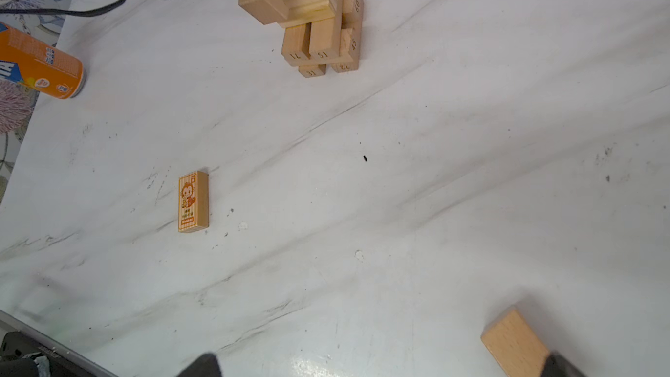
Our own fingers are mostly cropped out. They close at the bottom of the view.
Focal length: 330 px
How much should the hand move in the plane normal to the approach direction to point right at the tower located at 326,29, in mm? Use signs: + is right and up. -43, 72
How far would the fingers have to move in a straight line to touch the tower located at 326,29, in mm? 280
